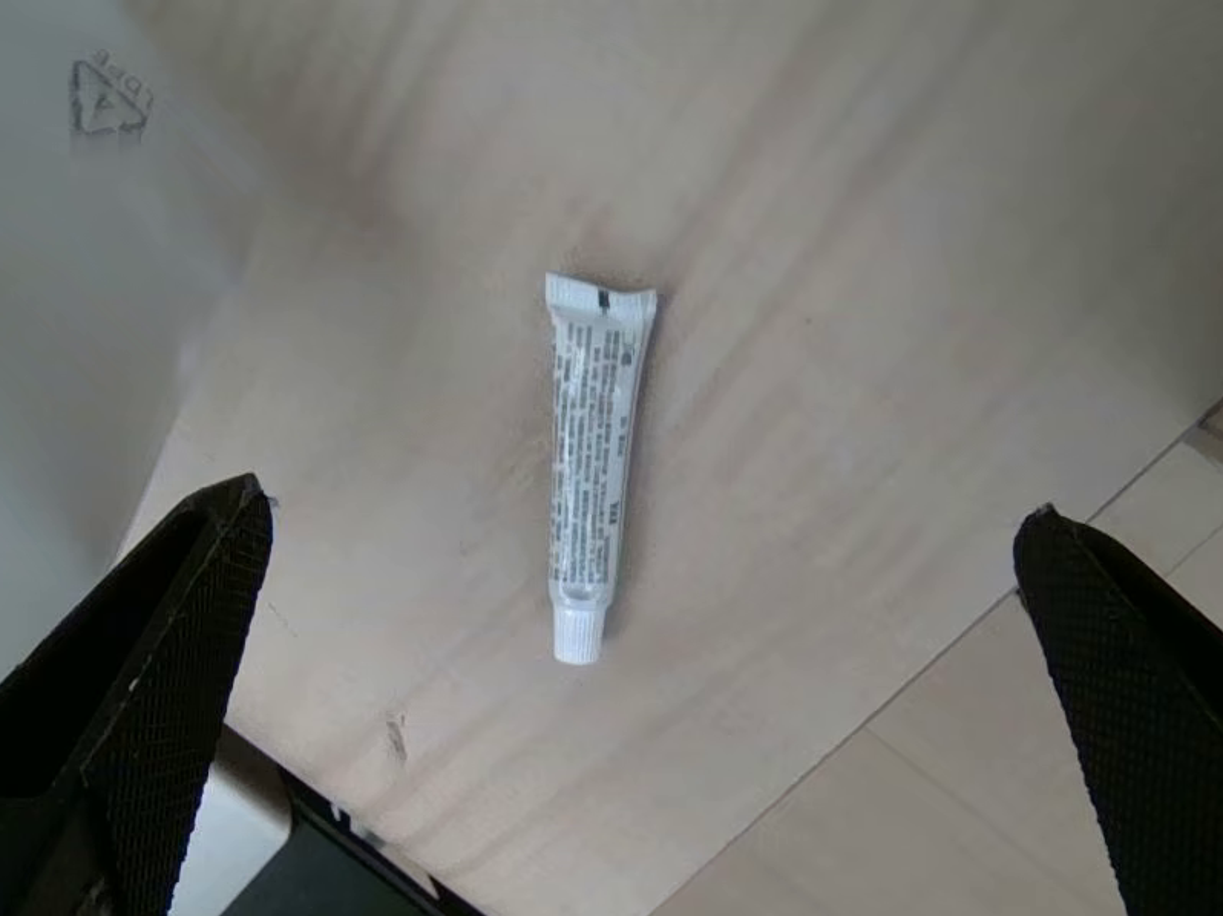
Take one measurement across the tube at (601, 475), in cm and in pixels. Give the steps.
True size: about 6.9 cm
Edge pixels: (601, 285), (601, 645)
Size in the image = 645 - 285 = 360 px
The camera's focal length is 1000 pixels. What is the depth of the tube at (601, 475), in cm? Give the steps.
Distance from the camera = focal length * true size / size in the image = 1000 * 6.9 / 360 = 19.2 cm
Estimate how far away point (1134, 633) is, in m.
0.096
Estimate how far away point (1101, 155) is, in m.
0.161
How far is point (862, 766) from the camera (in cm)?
105.0
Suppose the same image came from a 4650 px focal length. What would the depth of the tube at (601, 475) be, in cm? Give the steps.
Distance from the camera = focal length * true size / size in the image = 4650 * 6.9 / 360 = 89.1 cm
